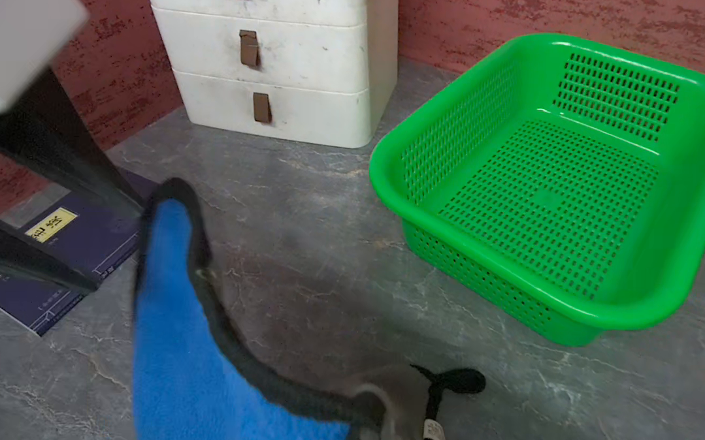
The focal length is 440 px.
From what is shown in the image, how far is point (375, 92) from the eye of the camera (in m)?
0.573

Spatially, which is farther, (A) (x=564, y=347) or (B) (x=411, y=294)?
(B) (x=411, y=294)

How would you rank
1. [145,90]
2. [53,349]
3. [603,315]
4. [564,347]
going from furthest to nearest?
[145,90] > [53,349] > [564,347] > [603,315]

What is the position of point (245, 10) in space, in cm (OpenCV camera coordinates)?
(-12.0, -22.1, 49.4)

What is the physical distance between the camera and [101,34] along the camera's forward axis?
605mm

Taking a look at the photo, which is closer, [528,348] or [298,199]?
[528,348]

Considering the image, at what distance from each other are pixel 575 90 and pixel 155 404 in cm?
57.0

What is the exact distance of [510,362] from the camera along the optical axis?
0.369m

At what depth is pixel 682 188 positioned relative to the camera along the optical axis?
426 millimetres

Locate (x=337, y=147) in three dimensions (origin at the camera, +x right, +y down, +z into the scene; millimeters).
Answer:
(-18, -91, 583)

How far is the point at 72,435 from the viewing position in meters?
0.358

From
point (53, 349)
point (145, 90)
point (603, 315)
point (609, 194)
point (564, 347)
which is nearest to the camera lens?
point (603, 315)

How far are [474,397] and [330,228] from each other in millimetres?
218

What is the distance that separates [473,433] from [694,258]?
20.8 centimetres

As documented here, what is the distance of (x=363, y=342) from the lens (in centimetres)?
39.2

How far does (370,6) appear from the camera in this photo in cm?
48.6

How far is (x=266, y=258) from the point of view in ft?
1.517

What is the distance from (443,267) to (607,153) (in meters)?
0.287

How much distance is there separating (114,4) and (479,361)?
623 mm

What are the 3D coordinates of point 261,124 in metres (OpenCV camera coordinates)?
(-0.120, -0.121, 0.595)

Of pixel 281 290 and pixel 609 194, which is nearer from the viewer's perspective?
pixel 281 290

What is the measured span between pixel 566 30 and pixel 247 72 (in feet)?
1.435

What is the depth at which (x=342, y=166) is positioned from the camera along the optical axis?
1.831 feet
